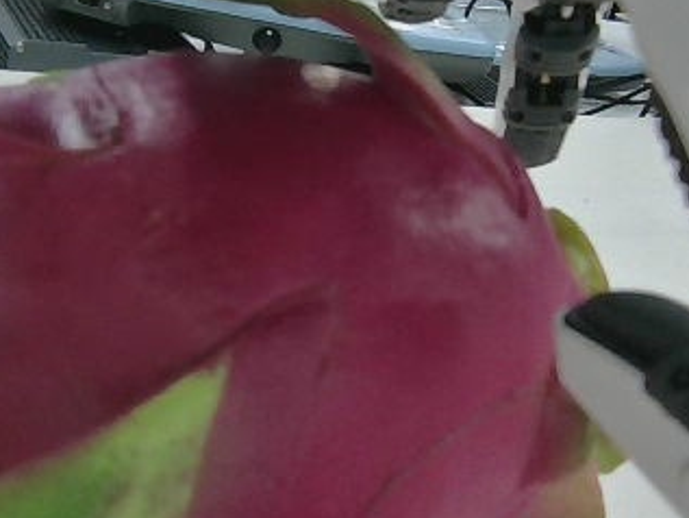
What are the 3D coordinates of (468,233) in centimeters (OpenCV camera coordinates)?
(1.9, -0.4, 15.2)

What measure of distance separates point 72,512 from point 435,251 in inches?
2.44

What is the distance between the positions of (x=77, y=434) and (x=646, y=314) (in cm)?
8.0

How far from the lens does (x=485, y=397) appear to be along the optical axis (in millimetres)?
155

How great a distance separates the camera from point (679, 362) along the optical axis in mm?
106

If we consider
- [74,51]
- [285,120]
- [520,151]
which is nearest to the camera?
[285,120]

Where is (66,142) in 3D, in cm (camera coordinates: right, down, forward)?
(-4.1, -1.7, 14.8)

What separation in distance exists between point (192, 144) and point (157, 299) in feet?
0.08

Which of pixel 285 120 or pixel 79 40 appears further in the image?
pixel 79 40

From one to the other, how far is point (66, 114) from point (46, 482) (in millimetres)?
56

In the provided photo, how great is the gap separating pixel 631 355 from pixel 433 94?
0.196 feet

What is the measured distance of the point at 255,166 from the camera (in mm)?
145

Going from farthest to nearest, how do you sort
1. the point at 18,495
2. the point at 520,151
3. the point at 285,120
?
the point at 520,151 > the point at 285,120 > the point at 18,495

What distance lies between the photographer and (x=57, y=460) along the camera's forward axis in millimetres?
130

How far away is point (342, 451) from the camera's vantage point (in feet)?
0.48

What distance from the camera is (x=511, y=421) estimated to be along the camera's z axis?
16.0 cm

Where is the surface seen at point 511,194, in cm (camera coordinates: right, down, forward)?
(2.6, -1.0, 15.9)

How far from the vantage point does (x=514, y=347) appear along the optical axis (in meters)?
0.15

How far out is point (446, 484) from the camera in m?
0.16

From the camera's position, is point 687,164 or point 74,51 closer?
point 687,164

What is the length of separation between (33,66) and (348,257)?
448 millimetres

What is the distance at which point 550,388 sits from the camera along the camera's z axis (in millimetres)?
162

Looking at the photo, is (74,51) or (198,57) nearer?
(198,57)
